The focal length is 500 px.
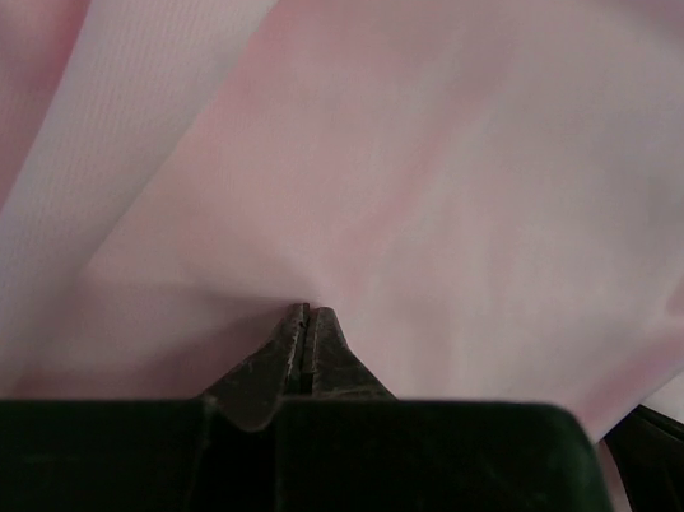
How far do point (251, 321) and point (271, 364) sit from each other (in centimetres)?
5.0

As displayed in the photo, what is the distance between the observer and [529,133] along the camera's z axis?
0.601 ft

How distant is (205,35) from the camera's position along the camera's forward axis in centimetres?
11.4

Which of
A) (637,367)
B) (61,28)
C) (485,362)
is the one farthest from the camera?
(637,367)

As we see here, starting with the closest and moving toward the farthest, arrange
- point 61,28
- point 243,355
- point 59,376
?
point 61,28 → point 59,376 → point 243,355

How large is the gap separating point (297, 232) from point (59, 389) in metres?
0.074

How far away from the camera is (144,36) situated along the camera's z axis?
10.7 cm

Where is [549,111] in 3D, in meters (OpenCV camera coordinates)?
(0.076, -0.053, 0.185)

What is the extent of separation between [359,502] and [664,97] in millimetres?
239

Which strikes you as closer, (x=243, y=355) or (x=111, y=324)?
(x=111, y=324)

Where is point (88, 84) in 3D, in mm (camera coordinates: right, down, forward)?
(-54, -36, 105)

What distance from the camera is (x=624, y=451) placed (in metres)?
0.257

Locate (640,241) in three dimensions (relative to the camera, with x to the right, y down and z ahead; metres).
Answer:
(0.139, -0.007, 0.235)

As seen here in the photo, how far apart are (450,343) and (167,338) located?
0.105 m

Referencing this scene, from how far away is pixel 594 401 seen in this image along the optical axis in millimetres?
249

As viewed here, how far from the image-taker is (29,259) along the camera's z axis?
0.354 feet

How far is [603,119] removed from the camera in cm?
19.9

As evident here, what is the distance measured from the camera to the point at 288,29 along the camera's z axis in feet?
0.424

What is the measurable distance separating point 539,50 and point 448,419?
0.572ft

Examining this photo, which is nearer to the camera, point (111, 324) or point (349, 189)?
point (111, 324)

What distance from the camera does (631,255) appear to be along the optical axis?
0.770ft

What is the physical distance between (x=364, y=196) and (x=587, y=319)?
14.0 cm
